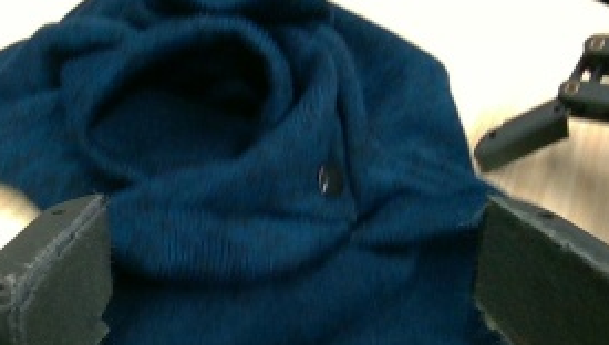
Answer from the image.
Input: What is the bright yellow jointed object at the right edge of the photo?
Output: The jointed object at the right edge is black, not bright yellow, and I can't tell exactly what it is.
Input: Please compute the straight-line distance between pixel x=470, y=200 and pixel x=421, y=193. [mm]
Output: 19 mm
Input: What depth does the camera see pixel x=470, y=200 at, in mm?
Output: 199 mm
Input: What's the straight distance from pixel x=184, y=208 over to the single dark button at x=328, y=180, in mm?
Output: 57 mm
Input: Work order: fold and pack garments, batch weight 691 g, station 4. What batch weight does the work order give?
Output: 691 g
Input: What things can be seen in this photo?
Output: A piece of blue knit fabric with a dark button, a light surface, gripper jaws at the lower corners, and a black jointed object at the right.
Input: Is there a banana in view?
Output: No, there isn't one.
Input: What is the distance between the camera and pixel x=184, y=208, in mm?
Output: 160 mm
